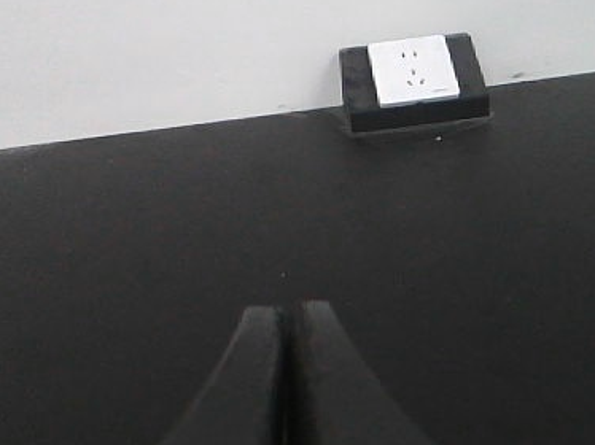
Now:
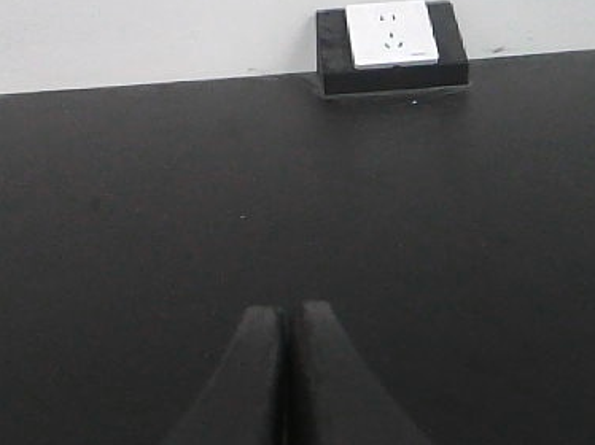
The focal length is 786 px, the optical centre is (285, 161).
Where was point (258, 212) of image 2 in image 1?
[295, 265]
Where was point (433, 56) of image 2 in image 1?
[454, 91]
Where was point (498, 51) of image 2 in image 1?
[518, 77]
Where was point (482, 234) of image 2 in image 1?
[505, 283]
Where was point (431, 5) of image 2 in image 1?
[450, 39]
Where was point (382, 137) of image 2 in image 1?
[408, 178]
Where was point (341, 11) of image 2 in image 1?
[363, 50]
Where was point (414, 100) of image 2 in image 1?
[438, 136]
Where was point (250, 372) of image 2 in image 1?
on the gripper
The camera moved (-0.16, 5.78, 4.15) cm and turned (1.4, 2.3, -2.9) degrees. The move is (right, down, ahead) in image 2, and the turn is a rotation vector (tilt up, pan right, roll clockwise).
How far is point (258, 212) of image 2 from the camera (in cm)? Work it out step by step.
Same point in image 1: (295, 265)
Lens distortion: small
Without the rotation = (295, 265) rotated by (-1.4, -2.3, 2.9) degrees = (258, 284)
Shift in y = 284 - 212 = 72 px
Pixels from centre = 284 - 161 = 123 px
Depth = (focal length × move down - pixels from centre × move ahead) / shift = (786 × 5.78 - 123 × 4.15) / 72 = (4543.08 - 510.45) / 72 = 4032.63 / 72 = 56.0 cm
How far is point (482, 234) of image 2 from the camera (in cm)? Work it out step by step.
Same point in image 1: (505, 283)
Lens distortion: small
Without the rotation = (505, 283) rotated by (-1.4, -2.3, 2.9) degrees = (465, 312)
Shift in y = 312 - 234 = 78 px
Pixels from centre = 312 - 161 = 151 px
Depth = (focal length × move down - pixels from centre × move ahead) / shift = (786 × 5.78 - 151 × 4.15) / 78 = (4543.08 - 626.65) / 78 = 3916.43 / 78 = 50.2 cm
